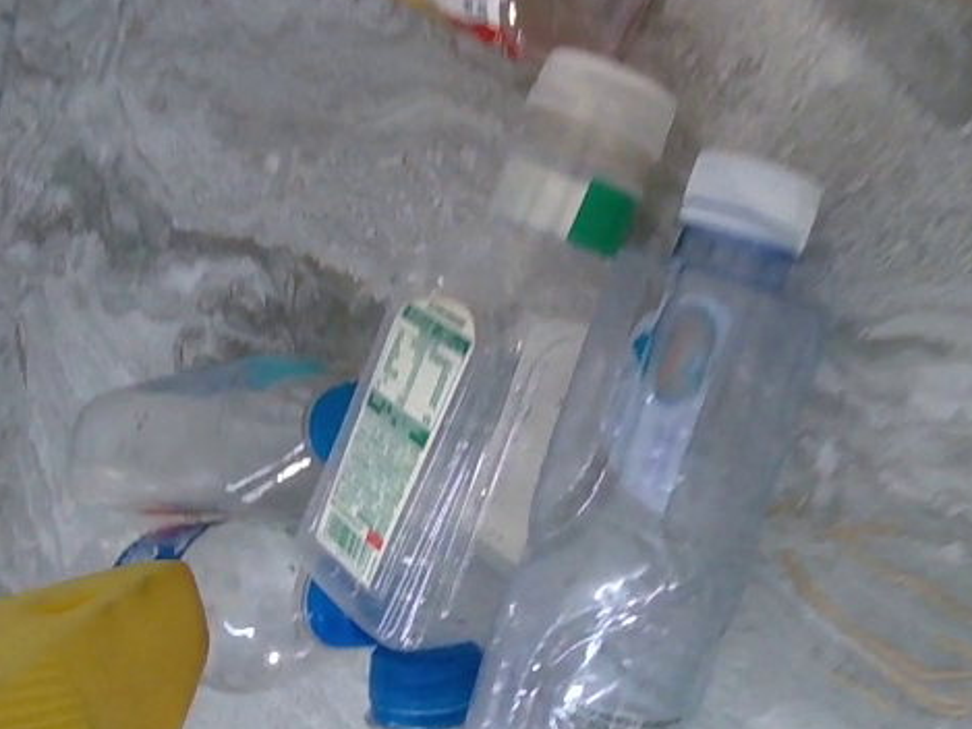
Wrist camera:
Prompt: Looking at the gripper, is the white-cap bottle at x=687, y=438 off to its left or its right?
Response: right

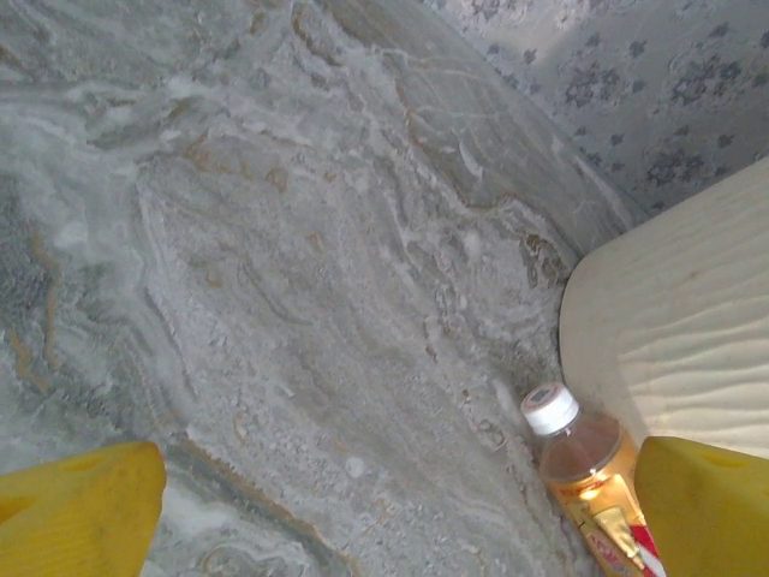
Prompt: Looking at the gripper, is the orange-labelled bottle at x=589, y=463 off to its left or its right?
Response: right

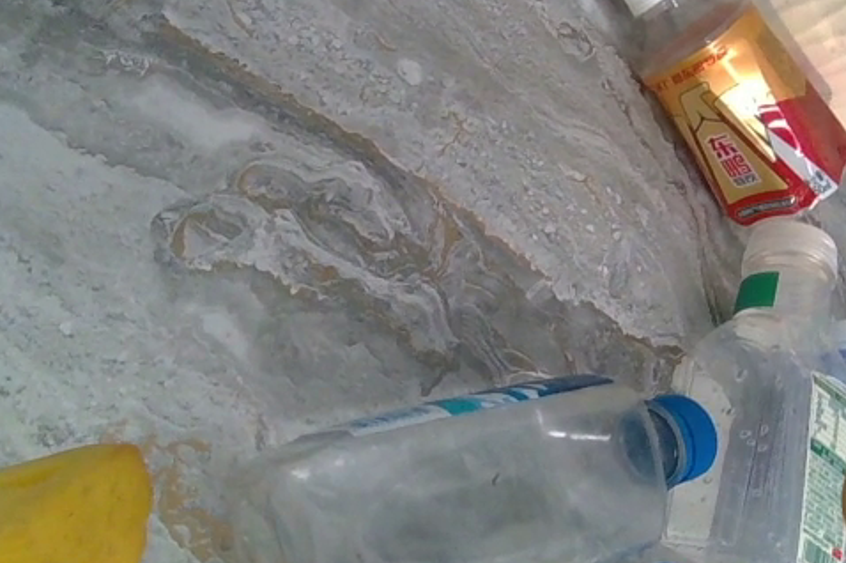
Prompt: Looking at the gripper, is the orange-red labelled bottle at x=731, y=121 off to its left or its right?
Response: right

